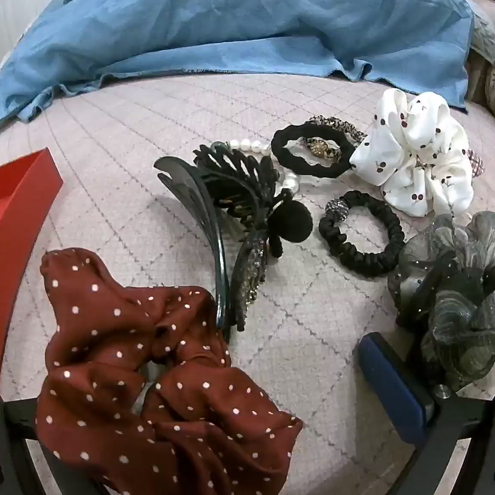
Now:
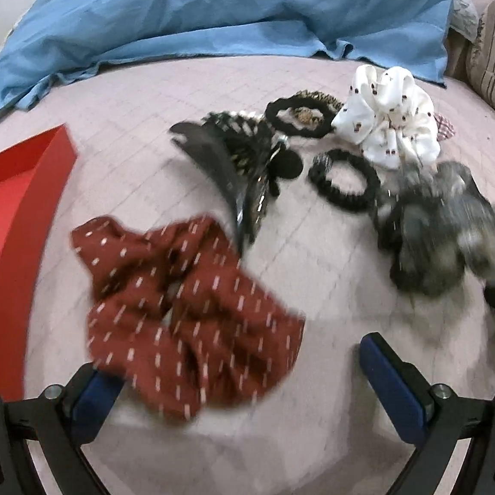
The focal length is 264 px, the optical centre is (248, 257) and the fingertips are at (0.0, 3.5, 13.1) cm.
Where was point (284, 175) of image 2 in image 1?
[288, 238]
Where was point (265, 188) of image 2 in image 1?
[263, 250]
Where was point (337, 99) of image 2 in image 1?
[356, 128]
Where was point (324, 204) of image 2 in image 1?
[335, 266]
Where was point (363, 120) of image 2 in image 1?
[388, 159]
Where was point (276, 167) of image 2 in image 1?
[278, 223]
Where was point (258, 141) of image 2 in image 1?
[257, 188]
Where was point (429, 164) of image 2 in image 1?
[460, 213]
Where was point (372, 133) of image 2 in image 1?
[397, 173]
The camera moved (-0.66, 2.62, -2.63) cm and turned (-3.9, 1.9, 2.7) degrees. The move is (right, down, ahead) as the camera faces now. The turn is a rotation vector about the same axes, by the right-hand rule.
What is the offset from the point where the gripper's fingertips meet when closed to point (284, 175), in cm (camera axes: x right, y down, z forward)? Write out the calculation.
In image 1: (288, 238)
Lens distortion: too large to triangulate
Depth by eye ≈ 13.9 cm
Right of the camera ≈ 2.0 cm
Down from the camera ≈ -4.5 cm
Offset = (right, down, depth) − fingertips = (2.0, -4.5, 13.9) − (0.0, 3.5, 13.1) = (2.0, -8.0, 0.8) cm
Would the fingertips close on that exact spot? no
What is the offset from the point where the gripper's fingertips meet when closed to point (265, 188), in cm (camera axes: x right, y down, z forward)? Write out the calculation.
In image 1: (263, 250)
Lens distortion: small
With the camera's turn undone = (263, 250) rotated by (3.9, -1.9, -2.7) degrees = (254, 231)
Disparity in y = 231 − 188 = 43 px
Pixels from centre = 231 − 257 = -26 px
Depth = (focal length × move down − pixels from centre × move ahead) / disparity = (264 × 2.62 − (-26) × (-2.63)) / 43 = (691.68 − 68.38) / 43 = 623.3 / 43 = 14.5 cm
Right of the camera = (x − centre x) × depth / focal length = (265 − 248) × 14.5 / 264 = 0.9 cm
Down from the camera = (y − centre y) × depth / focal length = (188 − 257) × 14.5 / 264 = -3.8 cm
Offset = (right, down, depth) − fingertips = (0.9, -3.8, 14.5) − (0.0, 3.5, 13.1) = (0.9, -7.3, 1.4) cm
Would the fingertips close on that exact spot? no
